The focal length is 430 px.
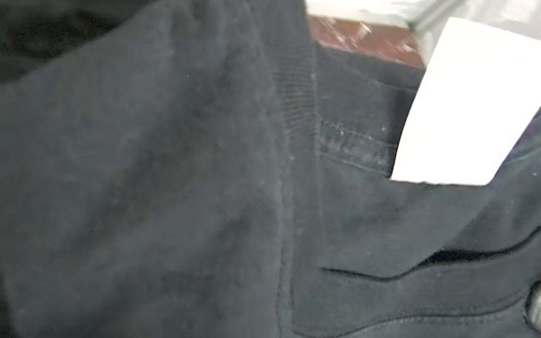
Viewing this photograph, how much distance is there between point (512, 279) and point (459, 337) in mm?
28

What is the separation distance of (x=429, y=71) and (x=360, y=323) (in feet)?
0.24

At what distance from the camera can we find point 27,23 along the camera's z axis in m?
0.29

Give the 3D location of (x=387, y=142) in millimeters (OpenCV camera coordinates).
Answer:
(34, -8, 138)

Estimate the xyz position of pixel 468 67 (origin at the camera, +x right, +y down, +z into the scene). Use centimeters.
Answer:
(5.5, -2.8, 13.4)

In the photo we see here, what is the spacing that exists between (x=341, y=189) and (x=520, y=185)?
7.5 cm

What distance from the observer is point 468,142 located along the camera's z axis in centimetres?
14.2

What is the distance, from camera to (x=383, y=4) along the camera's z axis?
2.441 feet

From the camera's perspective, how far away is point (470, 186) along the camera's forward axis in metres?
0.15

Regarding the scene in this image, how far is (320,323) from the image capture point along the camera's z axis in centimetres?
13.3

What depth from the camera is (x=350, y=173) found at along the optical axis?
0.13 m

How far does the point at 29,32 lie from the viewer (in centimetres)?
29.9

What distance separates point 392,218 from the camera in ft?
0.46

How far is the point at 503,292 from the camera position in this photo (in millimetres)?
172

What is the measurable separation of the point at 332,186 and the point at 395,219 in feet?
0.08

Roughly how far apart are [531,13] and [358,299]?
70.7 cm

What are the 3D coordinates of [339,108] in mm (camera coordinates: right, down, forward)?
(19, -17, 131)
